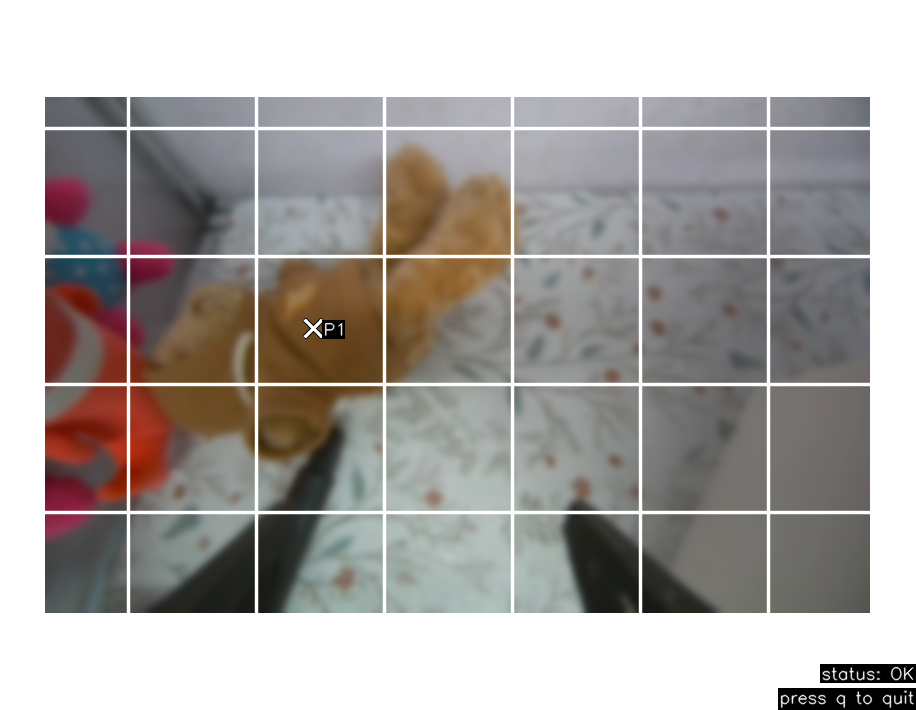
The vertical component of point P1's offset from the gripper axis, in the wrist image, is 0.010 metres up.
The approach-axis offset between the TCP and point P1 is 0.126 metres.
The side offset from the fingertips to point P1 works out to 0.091 metres left.
